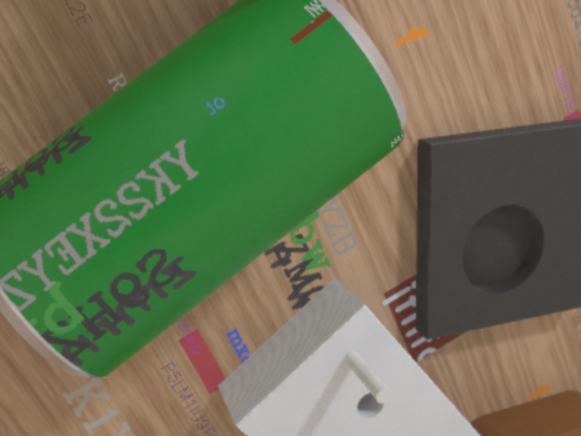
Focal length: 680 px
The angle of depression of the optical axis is 63°.
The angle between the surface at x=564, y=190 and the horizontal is 0°.
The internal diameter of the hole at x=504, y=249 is 1.5 inches.
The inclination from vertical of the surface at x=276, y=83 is 64°.
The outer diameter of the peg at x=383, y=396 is 0.2 inches.
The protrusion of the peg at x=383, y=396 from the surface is 1.0 inches.
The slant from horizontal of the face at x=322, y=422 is 0°.
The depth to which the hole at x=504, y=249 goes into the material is 0.3 inches.
